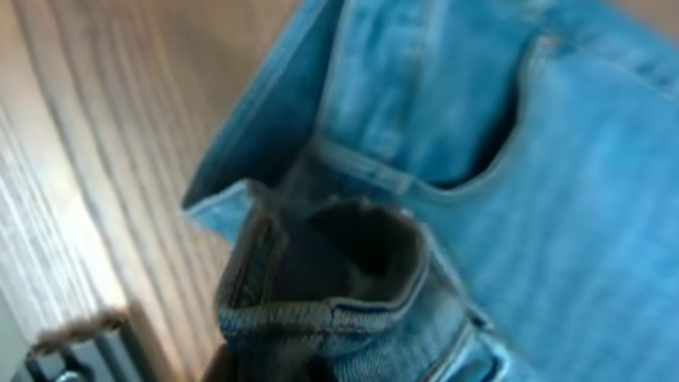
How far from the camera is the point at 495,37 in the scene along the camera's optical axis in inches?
10.78

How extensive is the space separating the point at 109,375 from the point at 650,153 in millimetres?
300

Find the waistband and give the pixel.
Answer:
(327, 288)

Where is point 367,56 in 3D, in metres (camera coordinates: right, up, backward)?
(0.012, 0.063, -0.267)

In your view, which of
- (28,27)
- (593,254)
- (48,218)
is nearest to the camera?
(28,27)

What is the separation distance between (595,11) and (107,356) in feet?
0.982

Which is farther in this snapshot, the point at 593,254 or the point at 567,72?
the point at 593,254

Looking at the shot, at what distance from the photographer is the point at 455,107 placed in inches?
11.00

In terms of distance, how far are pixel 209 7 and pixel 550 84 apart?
0.167 meters

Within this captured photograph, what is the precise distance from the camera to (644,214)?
0.308m

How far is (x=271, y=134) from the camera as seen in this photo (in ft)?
0.915

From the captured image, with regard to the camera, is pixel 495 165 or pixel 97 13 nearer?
pixel 97 13

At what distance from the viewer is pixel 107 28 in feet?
0.866

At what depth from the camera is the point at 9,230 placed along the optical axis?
0.931 ft

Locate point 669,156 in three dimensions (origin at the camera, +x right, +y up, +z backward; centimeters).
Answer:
(16.4, 1.7, -30.3)

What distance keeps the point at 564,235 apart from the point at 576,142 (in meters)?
0.048

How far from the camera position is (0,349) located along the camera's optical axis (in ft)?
3.881

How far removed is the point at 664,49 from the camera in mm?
295
